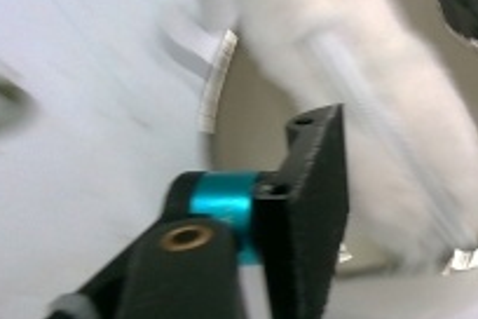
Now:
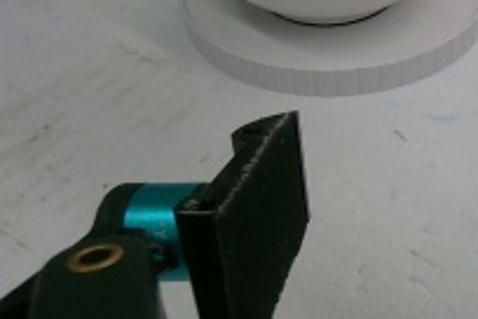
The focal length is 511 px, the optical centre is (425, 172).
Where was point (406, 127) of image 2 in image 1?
out of view
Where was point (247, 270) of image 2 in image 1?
on the gripper
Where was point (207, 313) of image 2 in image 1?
on the gripper
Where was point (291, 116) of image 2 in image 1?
on the gripper
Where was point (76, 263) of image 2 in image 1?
on the gripper
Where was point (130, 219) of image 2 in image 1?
on the gripper
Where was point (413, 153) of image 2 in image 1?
out of view
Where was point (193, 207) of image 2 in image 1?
on the gripper
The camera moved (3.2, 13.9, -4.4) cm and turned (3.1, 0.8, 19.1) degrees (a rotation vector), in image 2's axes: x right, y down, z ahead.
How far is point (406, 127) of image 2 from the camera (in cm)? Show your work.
Same point in image 1: out of view, so can't triangulate
Depth ~ 22.6 cm
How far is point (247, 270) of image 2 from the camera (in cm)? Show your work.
Same point in image 1: it moves with the camera, so can't triangulate
Depth ~ 8.2 cm
